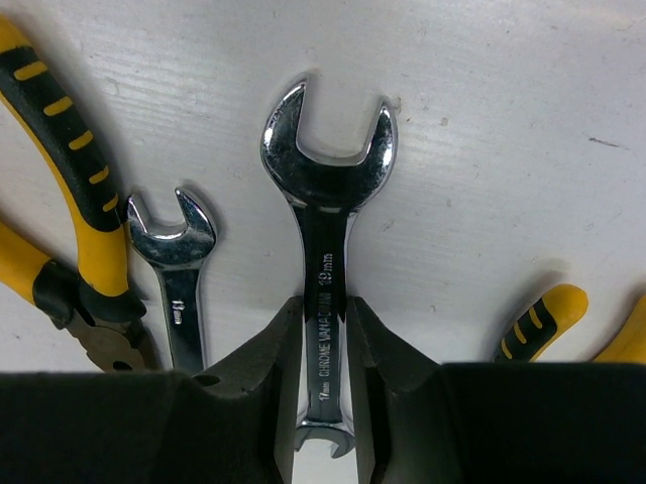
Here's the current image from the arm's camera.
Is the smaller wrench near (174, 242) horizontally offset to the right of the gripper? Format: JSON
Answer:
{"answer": false}
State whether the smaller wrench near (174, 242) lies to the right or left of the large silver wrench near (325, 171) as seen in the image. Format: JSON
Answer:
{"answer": "left"}
